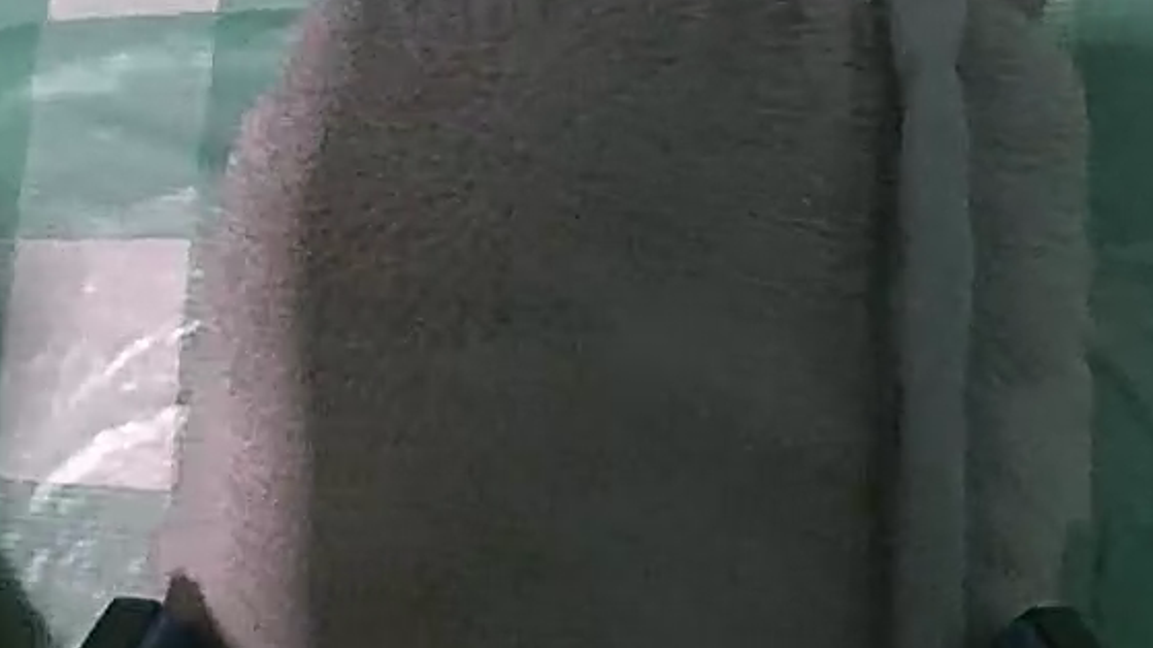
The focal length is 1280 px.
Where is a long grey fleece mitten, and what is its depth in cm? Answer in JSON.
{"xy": [636, 430], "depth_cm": 11.2}
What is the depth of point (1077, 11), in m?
0.15
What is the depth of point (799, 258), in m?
0.11
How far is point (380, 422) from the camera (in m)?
0.12
